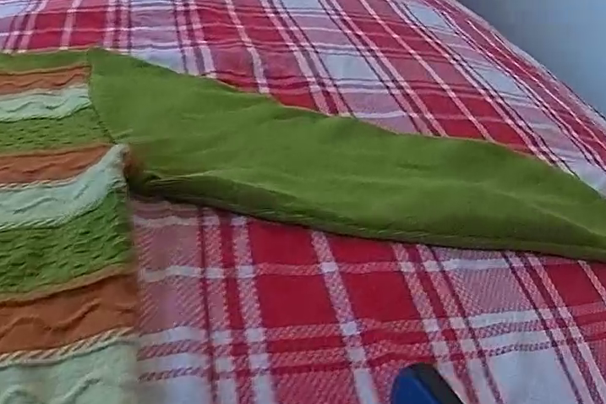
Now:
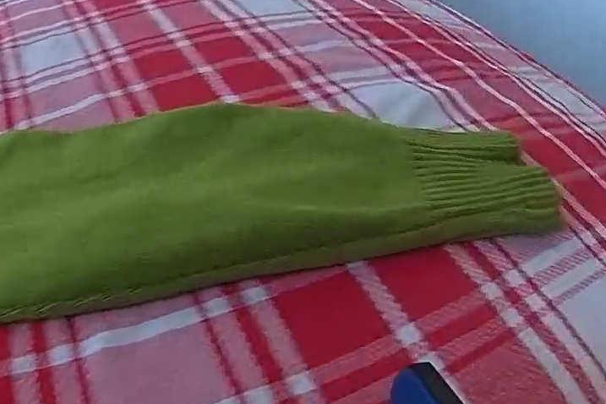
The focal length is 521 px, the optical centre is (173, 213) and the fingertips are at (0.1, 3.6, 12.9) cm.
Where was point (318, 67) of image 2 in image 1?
[542, 140]
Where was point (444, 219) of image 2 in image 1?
out of view
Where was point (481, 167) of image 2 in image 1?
out of view
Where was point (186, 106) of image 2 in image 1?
[465, 138]
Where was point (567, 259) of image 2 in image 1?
out of view
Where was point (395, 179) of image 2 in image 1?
[600, 220]
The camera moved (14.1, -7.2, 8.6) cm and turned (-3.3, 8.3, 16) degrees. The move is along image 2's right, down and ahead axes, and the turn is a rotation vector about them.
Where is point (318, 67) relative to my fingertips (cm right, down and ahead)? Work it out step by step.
In image 1: (542, 140)
Lens distortion: too large to triangulate
Depth by eye ≈ 31.8 cm
Right of the camera ≈ 9.3 cm
Down from the camera ≈ -9.4 cm
Offset = (right, down, depth) − fingertips = (9.3, -9.4, 31.8) − (0.1, 3.6, 12.9) = (9.2, -13.0, 18.9) cm
Between the fingers? no
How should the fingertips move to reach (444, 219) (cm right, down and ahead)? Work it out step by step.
In image 1: out of view, so can't triangulate
Depth by eye ≈ 20.6 cm
Right of the camera ≈ 11.9 cm
Down from the camera ≈ 0.3 cm
Offset = (right, down, depth) − fingertips = (11.9, 0.3, 20.6) − (0.1, 3.6, 12.9) = (11.8, -3.3, 7.7) cm
Between the fingers? no
